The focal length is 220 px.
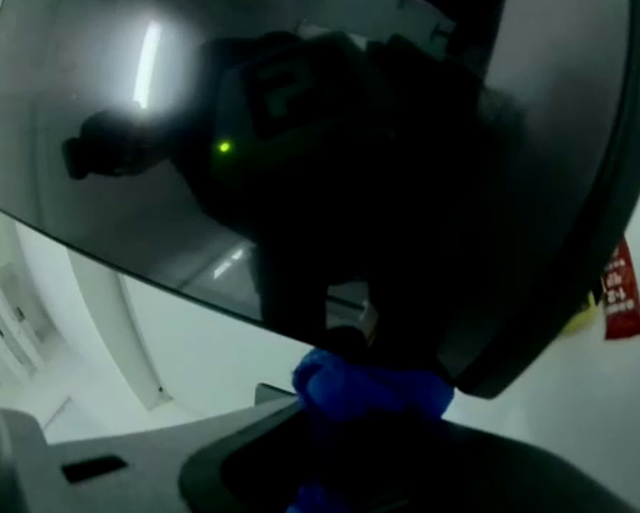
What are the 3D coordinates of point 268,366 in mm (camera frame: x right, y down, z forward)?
(-176, 361, 658)

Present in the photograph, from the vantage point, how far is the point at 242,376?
2.358 ft

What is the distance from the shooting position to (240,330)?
63.3 centimetres

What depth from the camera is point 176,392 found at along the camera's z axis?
0.987m

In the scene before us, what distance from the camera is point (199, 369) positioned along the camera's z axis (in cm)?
78.7

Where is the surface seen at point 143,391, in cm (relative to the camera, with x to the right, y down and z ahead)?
(-102.7, 71.7, 90.5)

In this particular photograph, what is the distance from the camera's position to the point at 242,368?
27.46 inches

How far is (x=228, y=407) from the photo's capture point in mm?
855

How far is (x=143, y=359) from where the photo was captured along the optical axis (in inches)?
35.73

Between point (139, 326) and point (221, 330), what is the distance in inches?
20.95

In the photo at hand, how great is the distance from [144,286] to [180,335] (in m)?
0.227

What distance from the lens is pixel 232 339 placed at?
65.6 centimetres

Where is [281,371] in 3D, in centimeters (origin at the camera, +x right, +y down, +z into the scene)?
(-13.0, 36.9, 64.4)

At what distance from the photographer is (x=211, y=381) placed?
797mm

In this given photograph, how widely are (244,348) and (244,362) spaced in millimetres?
73
